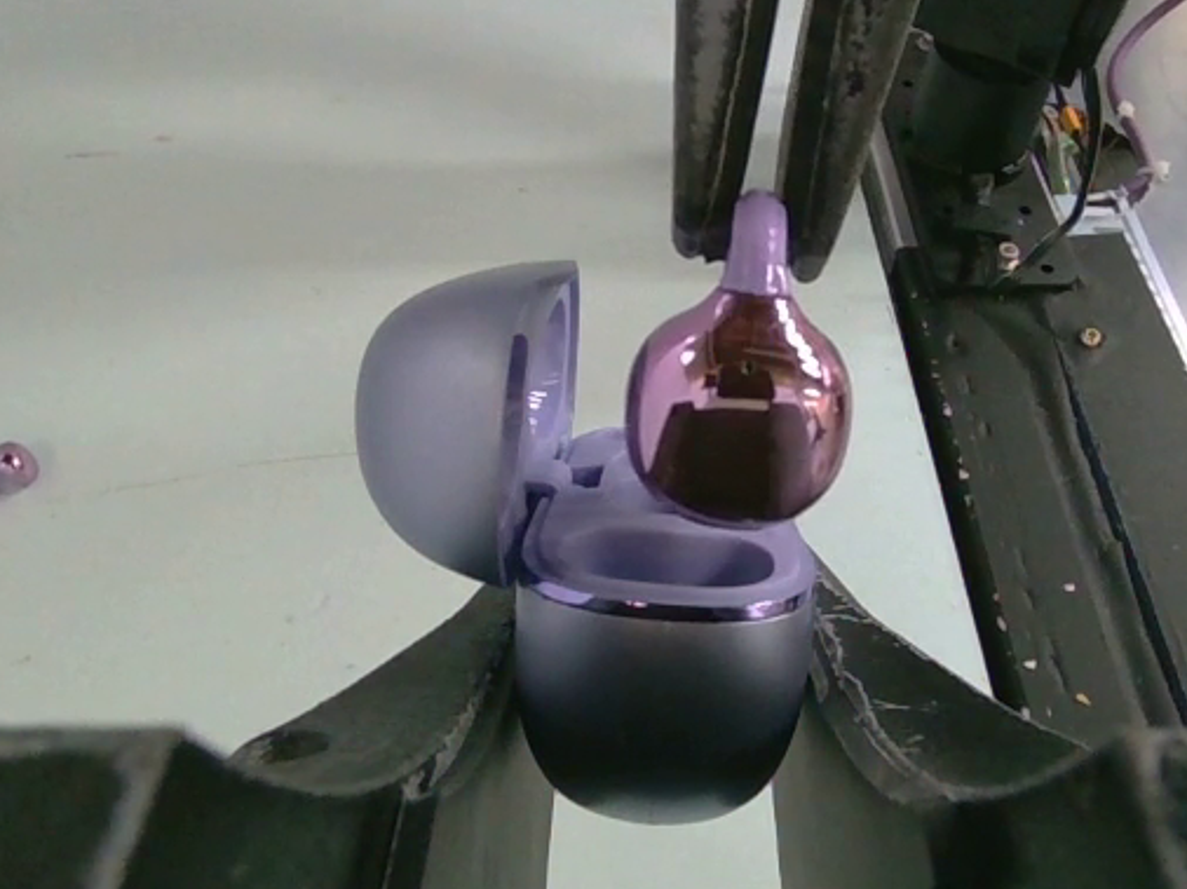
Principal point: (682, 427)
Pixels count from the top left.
- Give three numbers, x, y, z, in centimeters: the position of the case lid relative to the camera, with axes x right, y up, z backward.
= [-1.9, 0.7, -9.1]
